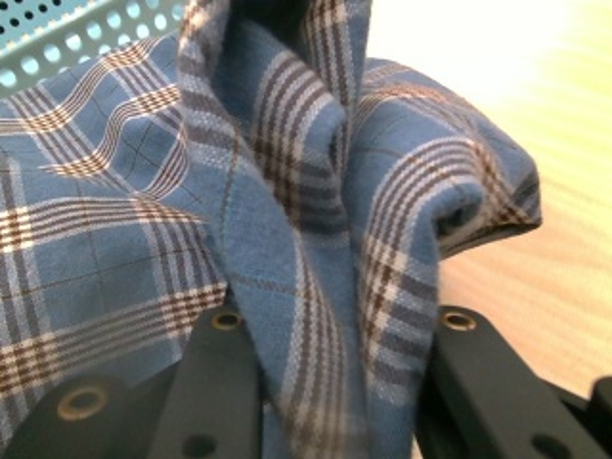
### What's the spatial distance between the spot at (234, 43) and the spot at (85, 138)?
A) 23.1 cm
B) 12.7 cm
B

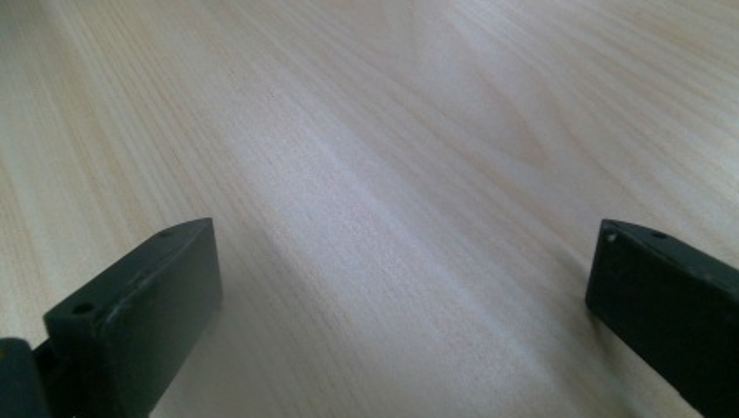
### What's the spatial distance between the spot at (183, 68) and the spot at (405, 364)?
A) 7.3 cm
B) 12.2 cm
B

